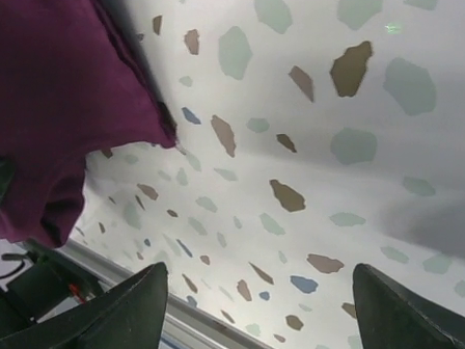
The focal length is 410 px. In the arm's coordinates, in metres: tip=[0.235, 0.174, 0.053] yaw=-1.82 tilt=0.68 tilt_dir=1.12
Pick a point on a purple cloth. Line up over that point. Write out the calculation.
Purple cloth: at (34, 84)
Spot straight below the gripper: (326, 209)
Error right in the picture ≈ -0.150 m
Error up in the picture ≈ 0.029 m
Picture right, in the arm's axes = (cos(yaw), sin(yaw)) = (cos(-1.82), sin(-1.82)) = (-0.247, -0.969)
Picture up, in the arm's axes = (-sin(yaw), cos(yaw)) = (0.969, -0.247)
Move = error right × picture right + error up × picture up = -0.150 × (-0.247, -0.969) + 0.029 × (0.969, -0.247) = (0.065, 0.138) m
New position = tip + move = (0.235, 0.174) + (0.065, 0.138) = (0.300, 0.312) m
Length of the move = √(0.065² + 0.138²) = 0.153 m
Already lined up (within 0.02 m)? 0.153 ≥ 0.02, so no
